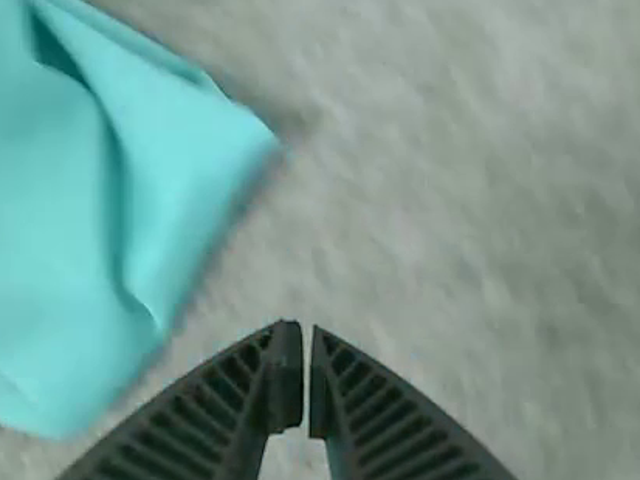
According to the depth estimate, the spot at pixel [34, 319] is 25.3 cm from the camera.
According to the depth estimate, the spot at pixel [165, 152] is 23.7 cm from the camera.
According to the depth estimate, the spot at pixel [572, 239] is 29.5 cm from the camera.
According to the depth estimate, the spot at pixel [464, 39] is 28.4 cm from the camera.
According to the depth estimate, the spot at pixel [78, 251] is 25.0 cm from the camera.
